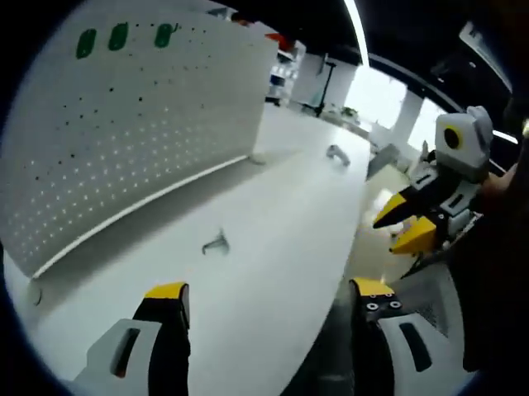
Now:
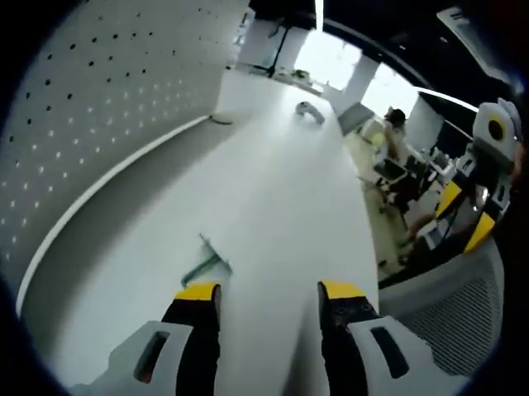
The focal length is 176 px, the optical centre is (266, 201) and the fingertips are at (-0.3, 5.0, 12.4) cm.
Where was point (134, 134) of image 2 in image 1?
[177, 168]
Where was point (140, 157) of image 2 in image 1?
[180, 187]
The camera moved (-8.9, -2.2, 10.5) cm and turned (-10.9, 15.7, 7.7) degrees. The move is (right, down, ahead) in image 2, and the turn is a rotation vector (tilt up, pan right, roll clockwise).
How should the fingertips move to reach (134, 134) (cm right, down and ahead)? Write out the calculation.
Match in image 1: (177, 168)
Lens distortion: too large to triangulate
Depth by eye ≈ 17.7 cm
Right of the camera ≈ -18.1 cm
Down from the camera ≈ -9.1 cm
From the fingertips = (right, down, depth) - fingertips = (-18.1, -9.1, 17.7) - (-0.3, 5.0, 12.4) = (-17.8, -14.1, 5.3) cm
Between the fingers? no
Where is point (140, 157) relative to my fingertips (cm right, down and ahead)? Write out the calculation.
Match in image 1: (180, 187)
Lens distortion: too large to triangulate
Depth by eye ≈ 20.6 cm
Right of the camera ≈ -18.6 cm
Down from the camera ≈ -6.5 cm
From the fingertips = (right, down, depth) - fingertips = (-18.6, -6.5, 20.6) - (-0.3, 5.0, 12.4) = (-18.3, -11.5, 8.2) cm
Between the fingers? no
